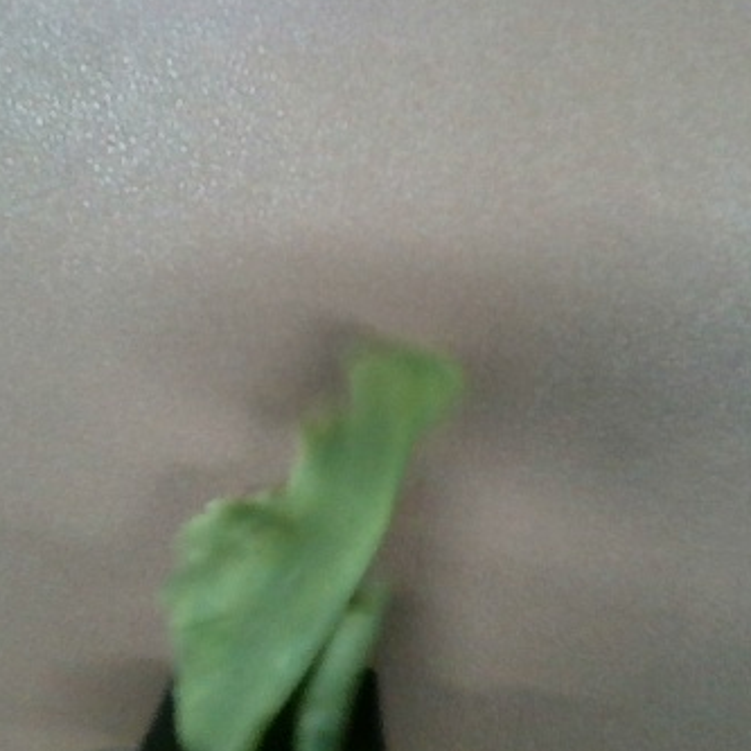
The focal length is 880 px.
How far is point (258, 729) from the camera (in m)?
0.13
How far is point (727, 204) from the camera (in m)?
0.13
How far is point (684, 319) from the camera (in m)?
0.14
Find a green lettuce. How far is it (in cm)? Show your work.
Position in the image: (269, 596)
Edges: (168, 613), (364, 666)
Size in the image = sqrt((364 - 168)^2 + (666 - 613)^2) = 203 px
True size ≈ 3.1 cm
Depth = focal length * true size / size in the image = 880 * 3.1 / 203 = 13.4 cm
